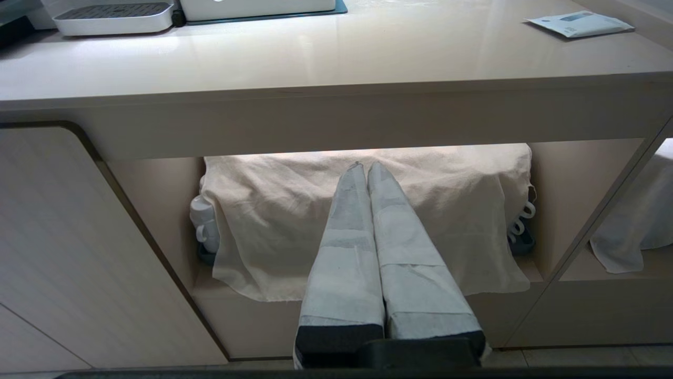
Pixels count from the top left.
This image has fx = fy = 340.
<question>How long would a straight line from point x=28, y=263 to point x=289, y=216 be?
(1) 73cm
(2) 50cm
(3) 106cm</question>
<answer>(2) 50cm</answer>
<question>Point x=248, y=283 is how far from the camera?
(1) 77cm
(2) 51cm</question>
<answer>(1) 77cm</answer>
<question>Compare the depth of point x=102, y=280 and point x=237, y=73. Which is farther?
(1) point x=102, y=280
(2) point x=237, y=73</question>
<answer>(1) point x=102, y=280</answer>
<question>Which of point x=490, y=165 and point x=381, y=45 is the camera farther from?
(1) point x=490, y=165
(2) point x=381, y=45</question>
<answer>(1) point x=490, y=165</answer>
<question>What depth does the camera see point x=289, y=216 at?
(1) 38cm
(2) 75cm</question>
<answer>(2) 75cm</answer>
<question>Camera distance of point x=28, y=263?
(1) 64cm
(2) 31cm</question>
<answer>(1) 64cm</answer>
